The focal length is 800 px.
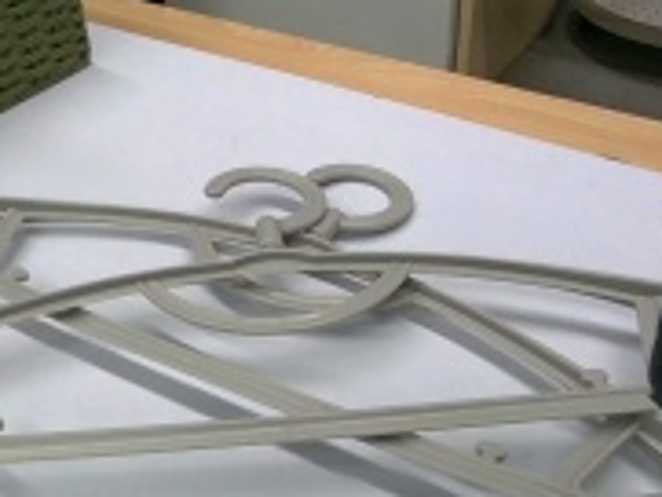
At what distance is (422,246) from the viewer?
411 mm

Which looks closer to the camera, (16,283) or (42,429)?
(42,429)

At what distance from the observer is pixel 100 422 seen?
1.042ft

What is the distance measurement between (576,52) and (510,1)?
0.275 metres

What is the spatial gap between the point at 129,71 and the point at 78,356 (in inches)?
11.50

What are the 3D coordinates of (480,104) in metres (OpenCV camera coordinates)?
(0.102, -0.101, 0.563)

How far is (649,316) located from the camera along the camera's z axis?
0.358m

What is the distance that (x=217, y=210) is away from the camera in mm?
434

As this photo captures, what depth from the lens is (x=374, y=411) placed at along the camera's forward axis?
29.9 centimetres

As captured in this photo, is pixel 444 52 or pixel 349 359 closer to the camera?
pixel 349 359

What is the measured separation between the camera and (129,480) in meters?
0.297

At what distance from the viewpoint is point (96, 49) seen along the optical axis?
605 mm

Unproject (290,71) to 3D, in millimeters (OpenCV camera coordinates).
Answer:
(-32, -138, 610)

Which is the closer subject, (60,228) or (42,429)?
(42,429)

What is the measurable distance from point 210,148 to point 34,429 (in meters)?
0.225

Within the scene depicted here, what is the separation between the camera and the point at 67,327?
36.0cm

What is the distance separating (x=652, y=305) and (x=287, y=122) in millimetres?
246

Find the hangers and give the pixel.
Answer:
(279, 341)
